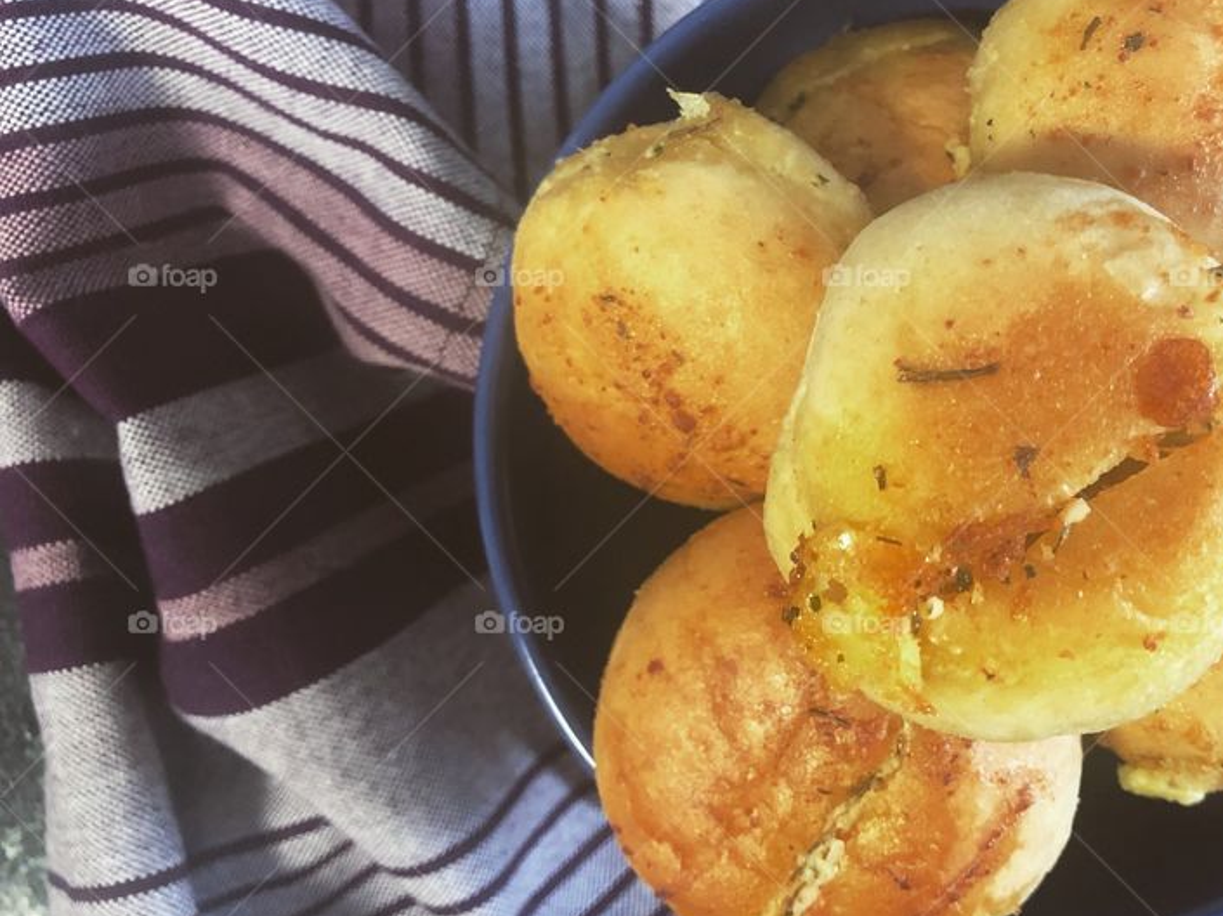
Prompt: For this photo, is the baked bun at (1031, 460) or the blue ceramic bowl at (632, 535) closer to the camera? Reply in plain English.
Response: Of the baked bun at (1031, 460) and the blue ceramic bowl at (632, 535), nearest the camera position is the baked bun.

Prompt: In the actual world, the blue ceramic bowl at (632, 535) is how far from the baked bun at (1031, 460)? Reply in plain English.
Response: The actual distance between the blue ceramic bowl at (632, 535) and the baked bun at (1031, 460) is close to 10.4 centimeters.

